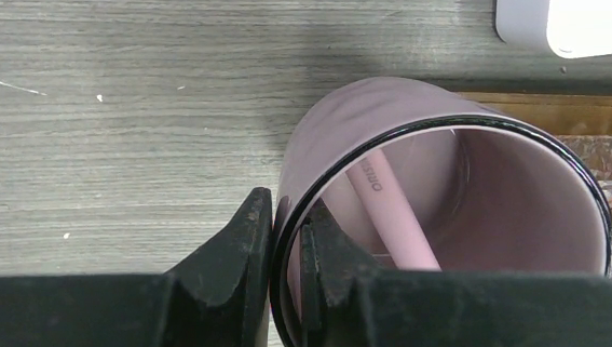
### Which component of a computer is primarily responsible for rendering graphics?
The graphics processing unit (GPU).

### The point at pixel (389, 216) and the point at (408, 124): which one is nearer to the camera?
the point at (408, 124)

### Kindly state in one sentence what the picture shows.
The picture shows a dark robotic gripper at the rim of a pinkish cup that contains a pink stick-like object, over a grey wood-grain surface.

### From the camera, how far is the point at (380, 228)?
6.2 inches

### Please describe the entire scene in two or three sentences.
A pinkish-mauve cup with a dark rim is seen at an angle above a grey wood-grain surface, with a pink stick-like object bearing printed lettering inside it. Dark gripper fingers extend from the bottom of the view and meet the rim of the cup. A brown object lies partly hidden behind the cup, and part of a white object appears in the upper right corner.

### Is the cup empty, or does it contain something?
It contains something.

